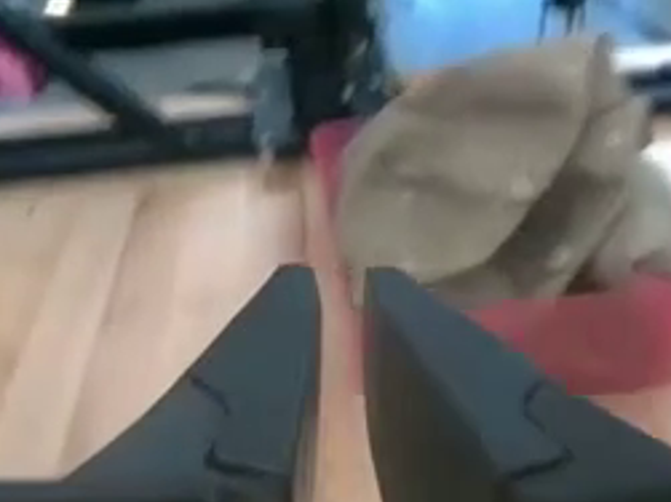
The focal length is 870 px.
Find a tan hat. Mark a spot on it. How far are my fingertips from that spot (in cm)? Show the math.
Where the fingertips would meet: at (348, 300), depth ≈ 10.9 cm
Tan hat: at (509, 198), depth ≈ 45.5 cm
Forward = object depth - fingertip depth = 45.5 - 10.9 = 34.6 cm
Right of the fingertips ≈ 11.8 cm
Down from the fingertips ≈ 0.6 cm
Straight-line distance = √(forward² + right² + down²) = √(34.6² + 11.8² + 0.6²) = 36.6 cm
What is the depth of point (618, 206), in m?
0.45
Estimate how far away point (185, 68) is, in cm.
103.7
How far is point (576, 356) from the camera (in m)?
0.45
